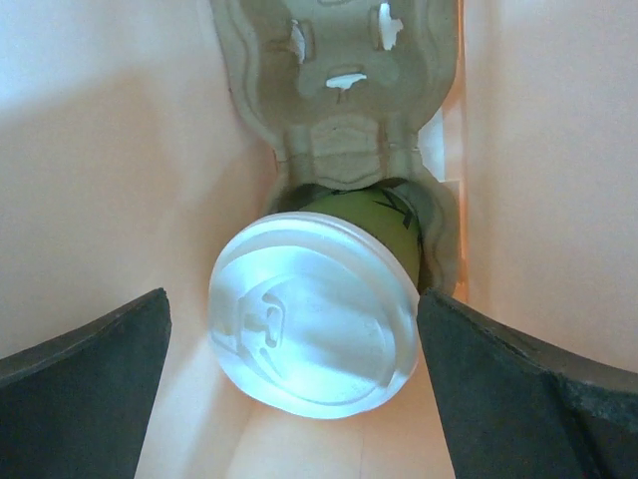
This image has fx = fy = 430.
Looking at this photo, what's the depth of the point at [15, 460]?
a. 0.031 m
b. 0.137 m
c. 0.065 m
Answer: c
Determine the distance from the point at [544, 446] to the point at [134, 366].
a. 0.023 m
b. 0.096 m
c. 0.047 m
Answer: b
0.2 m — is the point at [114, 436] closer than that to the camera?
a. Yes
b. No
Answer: a
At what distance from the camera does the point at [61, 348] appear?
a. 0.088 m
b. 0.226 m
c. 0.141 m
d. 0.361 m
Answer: a
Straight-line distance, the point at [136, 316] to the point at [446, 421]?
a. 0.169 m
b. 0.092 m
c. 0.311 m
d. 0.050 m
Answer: b
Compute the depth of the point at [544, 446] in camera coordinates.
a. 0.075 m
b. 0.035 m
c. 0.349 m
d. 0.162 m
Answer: a
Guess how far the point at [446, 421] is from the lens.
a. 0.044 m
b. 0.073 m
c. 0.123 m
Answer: c
